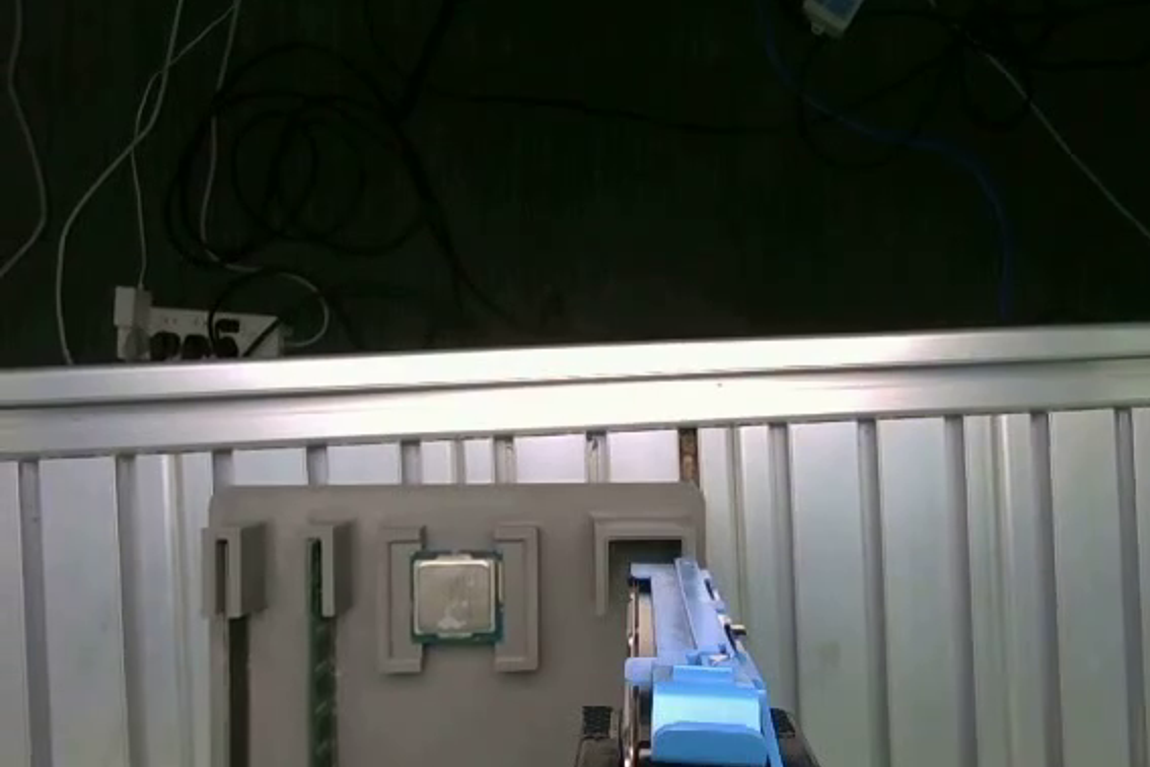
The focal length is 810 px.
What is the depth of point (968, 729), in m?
0.36
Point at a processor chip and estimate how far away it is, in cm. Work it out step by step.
Position in the image: (457, 585)
Edges: (456, 554), (456, 640)
Size in pixels = 640 - 554 = 86 px
Actual size ≈ 3.5 cm
Depth = focal length × actual size / size in pixels = 810 × 3.5 / 86 = 33.0 cm
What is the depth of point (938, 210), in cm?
120.5
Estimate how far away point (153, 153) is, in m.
1.15
